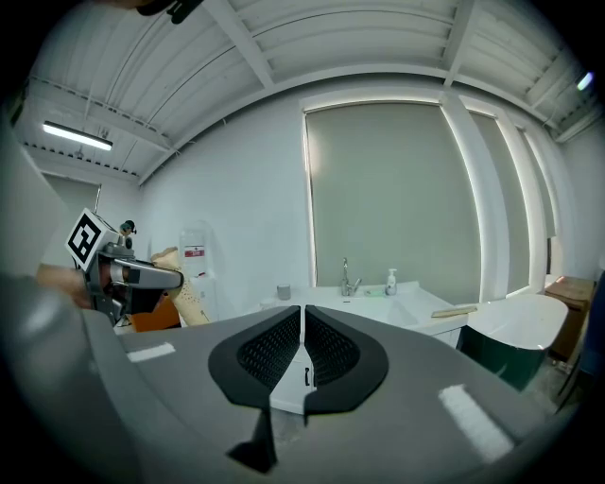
range to the point at (228,267) - 1.218 m
the point at (348,307) depth from viewpoint - 0.807 m
far object the point at (330,267) vs the point at (415,301) - the point at (330,267)
3D distance between the point at (348,307) and the point at (260,135) - 1.658 m
d(the point at (228,267), the point at (263,181)) - 0.833 m
